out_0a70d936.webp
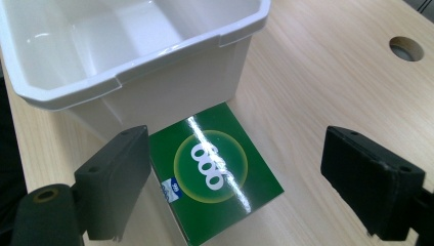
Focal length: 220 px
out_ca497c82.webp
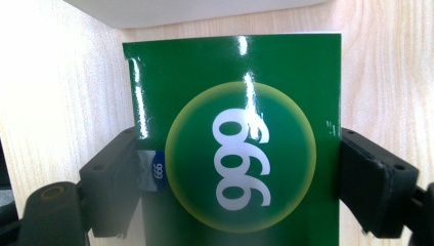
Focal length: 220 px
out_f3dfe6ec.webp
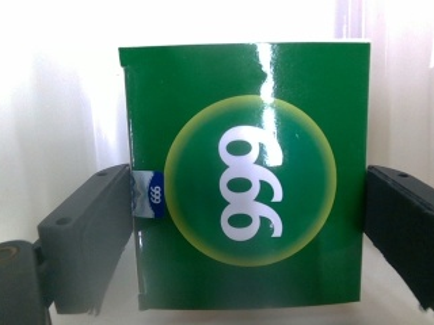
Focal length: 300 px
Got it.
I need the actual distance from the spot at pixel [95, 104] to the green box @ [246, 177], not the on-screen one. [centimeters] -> 12.7 cm
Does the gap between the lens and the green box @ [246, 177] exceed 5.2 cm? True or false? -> true
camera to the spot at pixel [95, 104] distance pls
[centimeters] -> 17.3 cm
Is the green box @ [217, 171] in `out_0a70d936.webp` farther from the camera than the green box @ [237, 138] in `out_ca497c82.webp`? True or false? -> true
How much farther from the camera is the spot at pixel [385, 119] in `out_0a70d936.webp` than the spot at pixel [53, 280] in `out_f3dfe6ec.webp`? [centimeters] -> 20.3 cm
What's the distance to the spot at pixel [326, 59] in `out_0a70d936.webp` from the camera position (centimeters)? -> 30.4 cm
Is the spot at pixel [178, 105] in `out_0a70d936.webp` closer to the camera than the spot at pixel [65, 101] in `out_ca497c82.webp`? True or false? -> false
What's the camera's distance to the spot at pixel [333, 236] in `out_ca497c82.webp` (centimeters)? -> 8.3 cm
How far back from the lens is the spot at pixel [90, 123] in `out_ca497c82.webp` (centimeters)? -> 15.6 cm
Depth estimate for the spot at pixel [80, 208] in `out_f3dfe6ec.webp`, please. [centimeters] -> 6.9 cm
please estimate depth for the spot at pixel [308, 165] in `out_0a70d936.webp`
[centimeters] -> 24.2 cm
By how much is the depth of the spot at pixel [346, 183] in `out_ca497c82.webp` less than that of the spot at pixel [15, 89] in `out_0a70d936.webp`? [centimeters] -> 4.4 cm
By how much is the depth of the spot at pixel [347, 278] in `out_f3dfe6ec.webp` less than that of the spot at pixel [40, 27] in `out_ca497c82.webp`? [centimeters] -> 6.0 cm
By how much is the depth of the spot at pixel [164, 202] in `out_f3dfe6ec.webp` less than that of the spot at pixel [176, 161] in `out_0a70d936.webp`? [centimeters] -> 7.8 cm
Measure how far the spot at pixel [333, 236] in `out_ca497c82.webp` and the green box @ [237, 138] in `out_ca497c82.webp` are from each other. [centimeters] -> 5.2 cm
